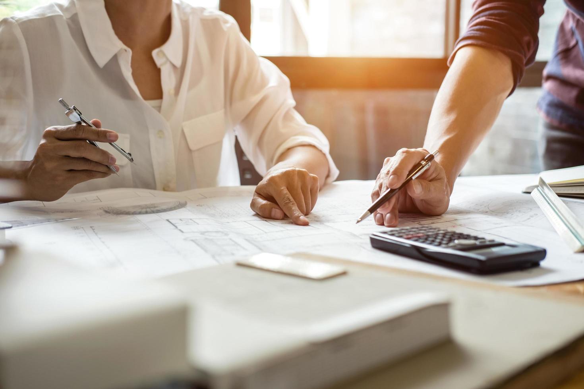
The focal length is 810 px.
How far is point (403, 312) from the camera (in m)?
0.570
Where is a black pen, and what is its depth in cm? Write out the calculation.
Pixel: (395, 191)
Endpoints: (356, 222), (438, 151)
Size in pixels = √((438 − 356)² + (222 − 151)²) = 108 px
Physical size ≈ 12.2 cm
Distance from the camera = focal length × physical size / size in pixels = 810 × 12.2 / 108 = 91.5 cm
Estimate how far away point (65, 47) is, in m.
1.158
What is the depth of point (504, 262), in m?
0.720
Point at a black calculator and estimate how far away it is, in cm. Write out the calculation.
Pixel: (457, 249)
Endpoints: (370, 237), (541, 259)
Size in pixels = √((541 − 370)² + (259 − 237)²) = 172 px
Physical size ≈ 15.8 cm
Distance from the camera = focal length × physical size / size in pixels = 810 × 15.8 / 172 = 74.4 cm
